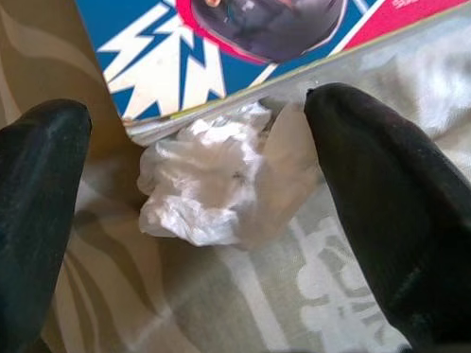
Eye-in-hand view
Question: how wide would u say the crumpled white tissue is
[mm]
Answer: Around 46 mm.

